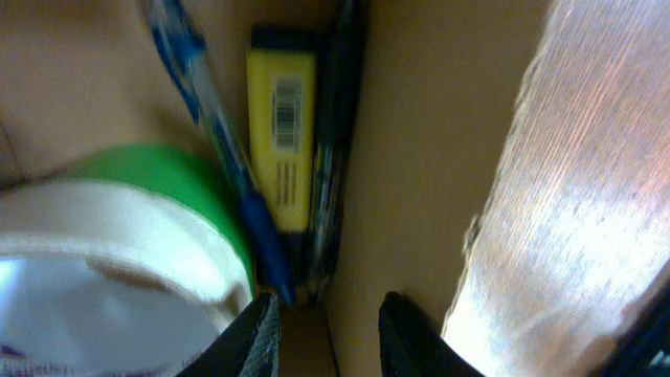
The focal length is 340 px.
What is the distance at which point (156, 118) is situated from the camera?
135 mm

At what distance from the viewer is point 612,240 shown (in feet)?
0.730

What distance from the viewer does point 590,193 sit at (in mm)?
197

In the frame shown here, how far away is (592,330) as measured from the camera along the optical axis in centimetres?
27.3

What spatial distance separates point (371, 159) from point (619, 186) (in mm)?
172

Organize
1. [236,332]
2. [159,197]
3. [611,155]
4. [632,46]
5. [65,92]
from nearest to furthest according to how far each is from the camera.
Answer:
[236,332], [159,197], [65,92], [632,46], [611,155]

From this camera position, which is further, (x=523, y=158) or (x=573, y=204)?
(x=573, y=204)

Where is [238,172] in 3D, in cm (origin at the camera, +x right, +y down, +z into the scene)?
(-4.0, -0.7, 13.7)

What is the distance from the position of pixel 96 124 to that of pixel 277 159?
0.239 feet

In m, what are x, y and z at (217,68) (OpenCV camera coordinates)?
(-0.046, -0.047, 0.130)

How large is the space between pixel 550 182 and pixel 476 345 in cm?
13.9

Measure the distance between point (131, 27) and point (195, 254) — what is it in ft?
0.278

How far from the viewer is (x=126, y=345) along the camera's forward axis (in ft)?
0.466

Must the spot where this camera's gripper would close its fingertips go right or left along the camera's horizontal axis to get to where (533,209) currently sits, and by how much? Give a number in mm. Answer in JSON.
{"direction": "right", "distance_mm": 115}

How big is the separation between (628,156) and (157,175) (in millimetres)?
237

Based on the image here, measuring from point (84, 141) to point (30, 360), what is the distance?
3.20 inches

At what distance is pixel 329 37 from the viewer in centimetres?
12.7

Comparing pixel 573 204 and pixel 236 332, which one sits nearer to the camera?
pixel 236 332

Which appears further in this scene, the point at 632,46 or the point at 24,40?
the point at 632,46

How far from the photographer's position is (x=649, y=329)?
27.8 centimetres

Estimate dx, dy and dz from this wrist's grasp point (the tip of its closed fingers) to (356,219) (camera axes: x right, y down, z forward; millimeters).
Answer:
(9, -22, 44)

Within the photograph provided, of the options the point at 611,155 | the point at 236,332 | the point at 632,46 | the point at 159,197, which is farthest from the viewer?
the point at 611,155

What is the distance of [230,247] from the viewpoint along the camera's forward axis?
4.65 inches

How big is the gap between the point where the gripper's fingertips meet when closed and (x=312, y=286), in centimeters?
7.9

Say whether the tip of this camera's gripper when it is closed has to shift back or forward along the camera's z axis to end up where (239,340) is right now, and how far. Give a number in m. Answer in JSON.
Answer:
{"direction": "back", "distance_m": 0.030}

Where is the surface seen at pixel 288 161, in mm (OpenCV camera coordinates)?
(-19, -11, 135)

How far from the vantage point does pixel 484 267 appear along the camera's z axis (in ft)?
0.699
